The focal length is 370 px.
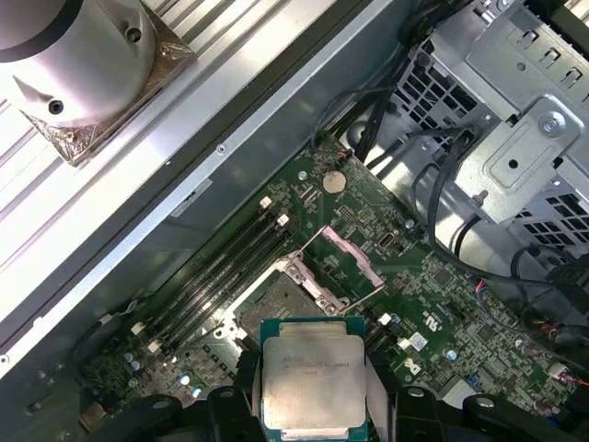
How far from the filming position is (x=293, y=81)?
17.1 cm

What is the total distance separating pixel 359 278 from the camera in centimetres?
31.0

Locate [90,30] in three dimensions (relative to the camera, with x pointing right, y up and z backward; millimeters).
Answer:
(-151, 146, -270)

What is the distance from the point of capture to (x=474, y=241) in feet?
1.056

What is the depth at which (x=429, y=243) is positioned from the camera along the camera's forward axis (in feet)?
1.019

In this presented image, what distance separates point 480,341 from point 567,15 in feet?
0.810

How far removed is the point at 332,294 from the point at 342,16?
19.9 centimetres

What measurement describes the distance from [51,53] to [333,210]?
0.796ft

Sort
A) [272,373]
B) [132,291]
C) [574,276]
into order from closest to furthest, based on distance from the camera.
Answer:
[272,373], [574,276], [132,291]

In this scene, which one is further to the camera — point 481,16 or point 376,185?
point 376,185

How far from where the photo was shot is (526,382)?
300 millimetres

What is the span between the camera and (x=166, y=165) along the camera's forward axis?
16.7 centimetres

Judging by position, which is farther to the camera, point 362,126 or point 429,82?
point 362,126

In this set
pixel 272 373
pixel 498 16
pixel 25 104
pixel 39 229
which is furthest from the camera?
pixel 39 229

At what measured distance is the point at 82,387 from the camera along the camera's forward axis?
0.298m

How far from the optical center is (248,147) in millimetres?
189

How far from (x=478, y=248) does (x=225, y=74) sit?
0.924 ft

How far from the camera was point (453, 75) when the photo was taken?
0.242 metres

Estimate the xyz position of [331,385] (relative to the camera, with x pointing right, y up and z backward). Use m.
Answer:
(0.016, -0.066, -0.151)

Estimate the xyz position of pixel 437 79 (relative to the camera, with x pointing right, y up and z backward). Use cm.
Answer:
(10.3, 10.4, -25.8)

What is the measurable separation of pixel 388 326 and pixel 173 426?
0.221m

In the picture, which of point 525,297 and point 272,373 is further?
point 525,297

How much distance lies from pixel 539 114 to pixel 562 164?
36 mm
